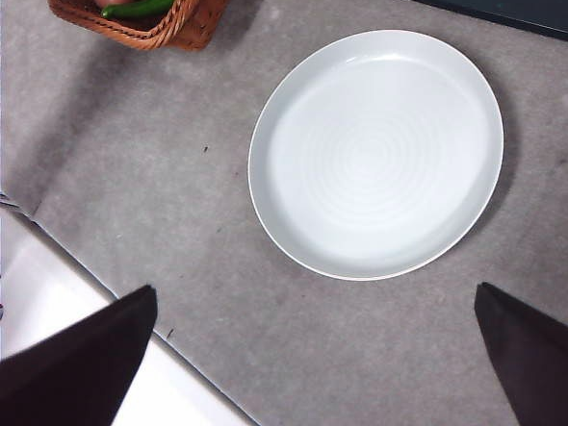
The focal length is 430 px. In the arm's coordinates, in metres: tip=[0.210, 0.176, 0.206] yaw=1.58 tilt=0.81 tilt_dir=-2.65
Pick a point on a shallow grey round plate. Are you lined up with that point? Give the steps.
Shallow grey round plate: pixel (374, 152)
Going straight down, the gripper lands at: (438, 324)
Error right in the image ~ -0.034 m
Error up in the image ~ 0.121 m
Image right, in the arm's axes = (cos(yaw), sin(yaw)) = (cos(1.58), sin(1.58)) = (-0.009, 1.000)
Image up, in the arm's axes = (-sin(yaw), cos(yaw)) = (-1.000, -0.009)
Move = error right * image right + error up * image up = -0.034 * (-0.009, 1.000) + 0.121 * (-1.000, -0.009) = (-0.121, -0.035) m
New position = tip + move = (0.210, 0.176) + (-0.121, -0.035) = (0.089, 0.141) m
Distance to move = sqrt((-0.121)**2 + (-0.035)**2) = 0.126 m
Lined up (within 0.02 m)? 0.126 >= 0.02, so no
